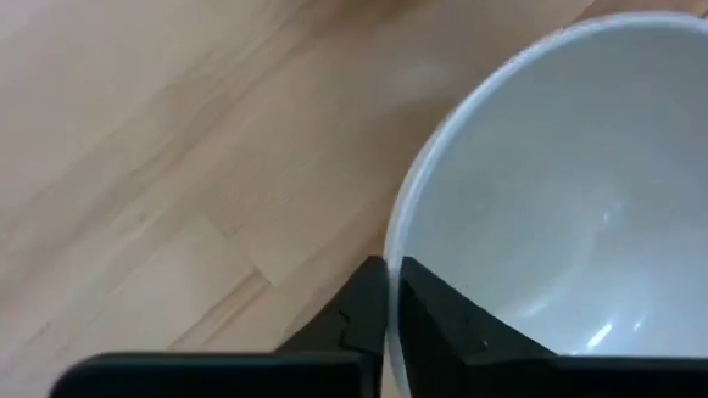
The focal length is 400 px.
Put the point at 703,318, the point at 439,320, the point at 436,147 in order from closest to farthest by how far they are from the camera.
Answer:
the point at 439,320
the point at 436,147
the point at 703,318

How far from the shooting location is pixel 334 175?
0.169 meters

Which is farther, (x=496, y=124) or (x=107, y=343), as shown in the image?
(x=107, y=343)

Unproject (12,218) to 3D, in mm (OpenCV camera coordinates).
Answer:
(-128, 7, 148)

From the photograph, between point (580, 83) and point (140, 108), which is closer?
point (580, 83)

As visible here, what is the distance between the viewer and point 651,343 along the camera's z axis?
0.487 ft

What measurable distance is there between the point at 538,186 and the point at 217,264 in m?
0.130

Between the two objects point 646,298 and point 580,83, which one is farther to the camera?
point 646,298

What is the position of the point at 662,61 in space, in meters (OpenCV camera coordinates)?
(0.094, -0.042, 0.118)

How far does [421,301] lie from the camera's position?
3.02 inches

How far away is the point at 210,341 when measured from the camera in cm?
16.6

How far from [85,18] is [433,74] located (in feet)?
0.446

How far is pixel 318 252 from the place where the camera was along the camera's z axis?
171mm

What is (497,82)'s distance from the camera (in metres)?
0.111

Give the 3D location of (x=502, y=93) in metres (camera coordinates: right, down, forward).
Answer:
(0.044, -0.032, 0.117)

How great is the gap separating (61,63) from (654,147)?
21.6cm

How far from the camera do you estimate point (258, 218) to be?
6.50 inches

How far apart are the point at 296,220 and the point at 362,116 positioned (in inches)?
2.07

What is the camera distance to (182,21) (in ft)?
0.500

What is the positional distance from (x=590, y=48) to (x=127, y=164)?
0.164 m

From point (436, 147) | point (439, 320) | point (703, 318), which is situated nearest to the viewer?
point (439, 320)

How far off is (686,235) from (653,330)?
39 millimetres

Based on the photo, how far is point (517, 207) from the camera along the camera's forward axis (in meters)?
0.145
